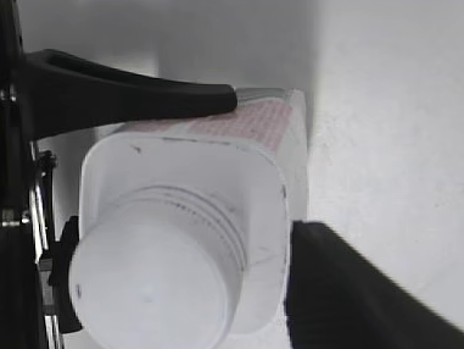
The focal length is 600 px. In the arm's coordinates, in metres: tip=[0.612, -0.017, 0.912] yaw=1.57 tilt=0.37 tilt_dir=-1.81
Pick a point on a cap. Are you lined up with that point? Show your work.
Cap: at (152, 289)
Spot straight below the gripper: (168, 249)
Offset right in the image ≈ -0.003 m
Offset up in the image ≈ -0.011 m
Image right, in the arm's axes = (cos(yaw), sin(yaw)) = (cos(1.57), sin(1.57)) = (0.001, 1.000)
Image up, in the arm's axes = (-sin(yaw), cos(yaw)) = (-1.000, 0.001)
Move = offset right * image right + offset up * image up = -0.003 * (0.001, 1.000) + (-0.011) * (-1.000, 0.001) = (0.011, -0.003) m
Target = tip + move = (0.612, -0.017) + (0.011, -0.003) = (0.623, -0.020) m
Length of the move = sqrt(0.011^2 + (-0.003)^2) = 0.011 m
Lined up (within 0.02 m)? 0.011 < 0.02, so yes
